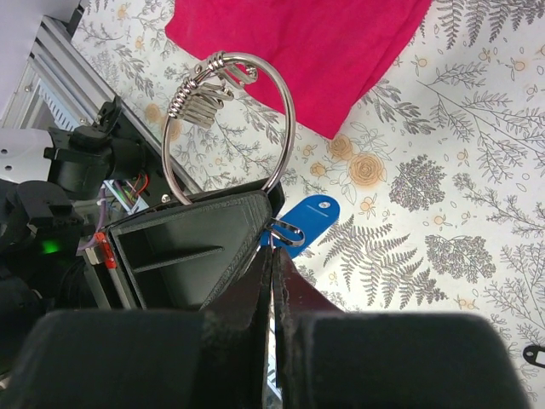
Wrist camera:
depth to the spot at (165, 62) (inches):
18.9
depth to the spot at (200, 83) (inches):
7.1
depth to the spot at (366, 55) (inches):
14.1
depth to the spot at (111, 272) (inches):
6.8
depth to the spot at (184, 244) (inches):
6.6
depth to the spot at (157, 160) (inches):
19.6
